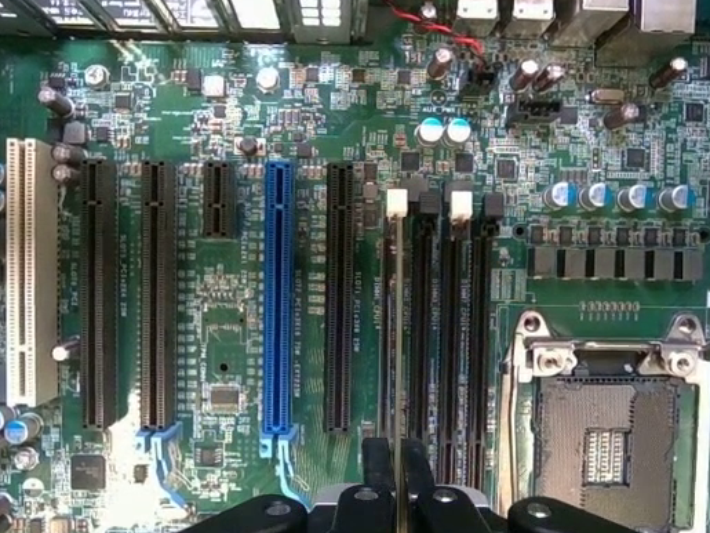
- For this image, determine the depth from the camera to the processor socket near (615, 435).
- Approx. 189 millimeters
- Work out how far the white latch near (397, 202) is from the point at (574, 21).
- Approx. 80 millimeters
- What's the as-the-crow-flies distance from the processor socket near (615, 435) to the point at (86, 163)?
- Approx. 204 millimeters
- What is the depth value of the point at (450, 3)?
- Approx. 184 millimeters
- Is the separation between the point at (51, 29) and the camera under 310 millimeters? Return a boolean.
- True
